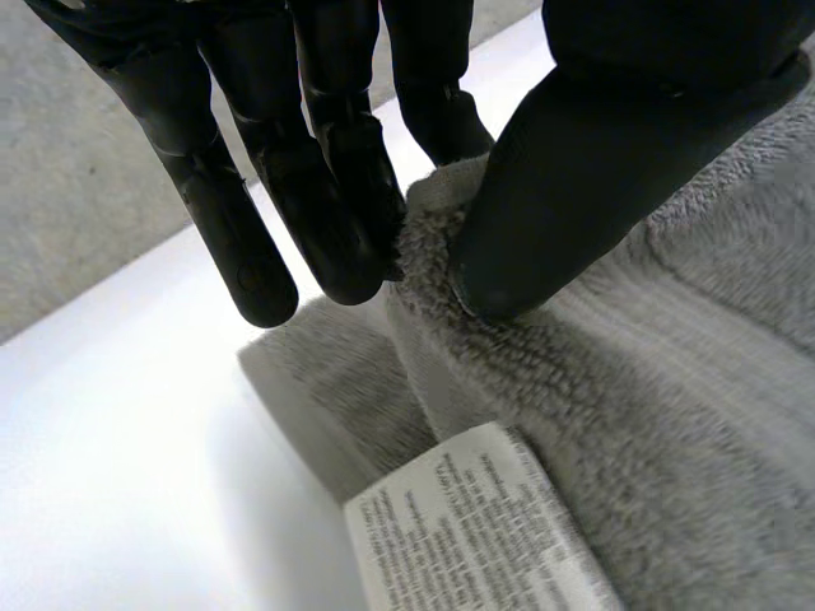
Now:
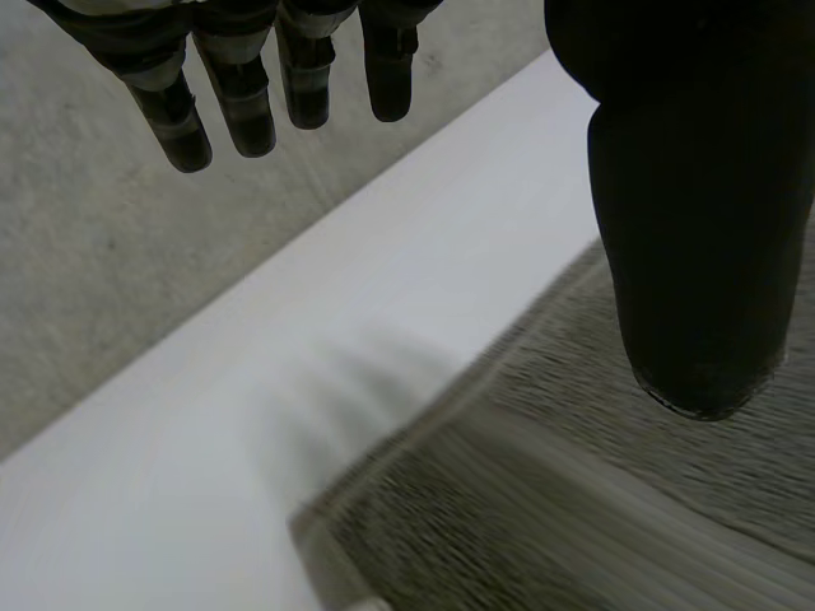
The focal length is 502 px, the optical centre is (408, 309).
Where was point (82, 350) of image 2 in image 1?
[61, 262]
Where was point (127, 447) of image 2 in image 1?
[106, 334]
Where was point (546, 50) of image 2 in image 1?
[497, 31]
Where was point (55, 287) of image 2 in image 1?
[39, 202]
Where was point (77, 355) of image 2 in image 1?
[56, 266]
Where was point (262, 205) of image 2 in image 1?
[231, 147]
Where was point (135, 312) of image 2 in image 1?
[111, 232]
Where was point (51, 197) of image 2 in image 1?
[39, 121]
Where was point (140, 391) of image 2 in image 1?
[115, 296]
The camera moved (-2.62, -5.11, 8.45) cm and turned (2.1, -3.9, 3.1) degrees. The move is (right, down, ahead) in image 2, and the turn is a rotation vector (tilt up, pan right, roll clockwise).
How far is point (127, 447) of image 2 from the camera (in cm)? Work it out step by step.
In image 1: (106, 334)
Lens distortion: small
With the camera's turn undone = (106, 334) rotated by (-2.1, 3.9, -3.1) degrees = (152, 366)
Parallax in y = 366 − 447 = -81 px
Pixels from centre = 366 − 309 = 57 px
Depth = (focal length × move down − pixels from centre × move ahead) ÷ parallax = (502 × (-5.11) − 57 × 8.45) ÷ (-81) = (-2565.22 − 481.65) ÷ (-81) = -3046.87 ÷ (-81) = 37.6 cm
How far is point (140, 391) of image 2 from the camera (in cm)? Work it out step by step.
In image 1: (115, 296)
Lens distortion: small
With the camera's turn undone = (115, 296) rotated by (-2.1, 3.9, -3.1) degrees = (159, 329)
Parallax in y = 329 − 391 = -62 px
Pixels from centre = 329 − 309 = 20 px
Depth = (focal length × move down − pixels from centre × move ahead) ÷ parallax = (502 × (-5.11) − 20 × 8.45) ÷ (-62) = (-2565.22 − 169) ÷ (-62) = -2734.22 ÷ (-62) = 44.1 cm
